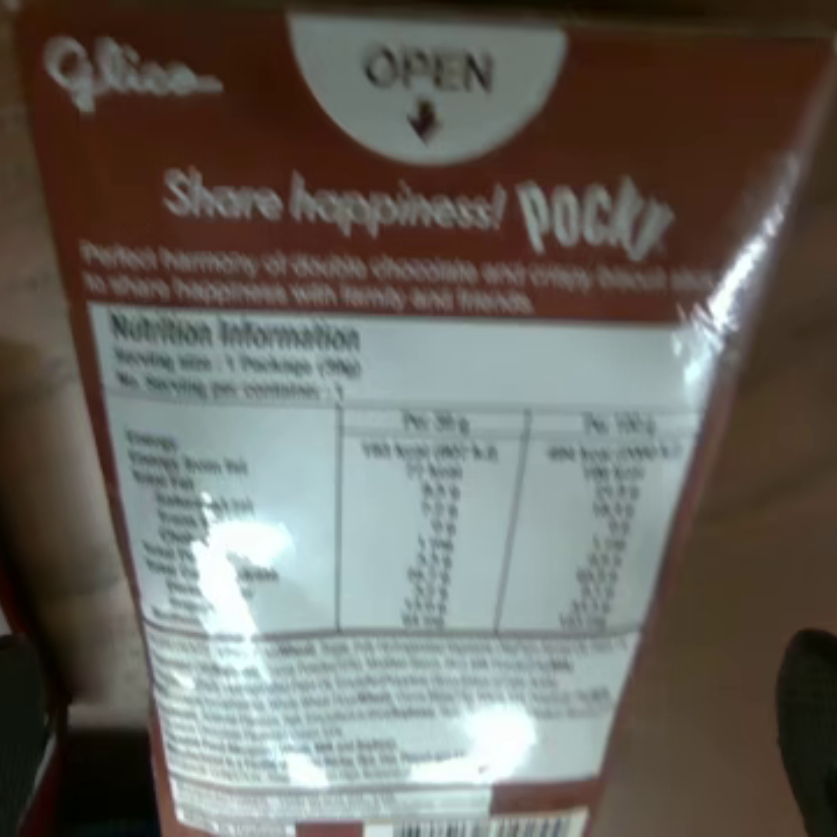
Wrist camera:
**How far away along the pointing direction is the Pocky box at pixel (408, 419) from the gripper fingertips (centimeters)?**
0.5

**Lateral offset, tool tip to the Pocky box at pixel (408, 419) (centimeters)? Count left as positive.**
-0.1

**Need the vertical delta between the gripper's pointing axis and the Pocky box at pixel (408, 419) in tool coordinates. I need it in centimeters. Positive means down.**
-3.5

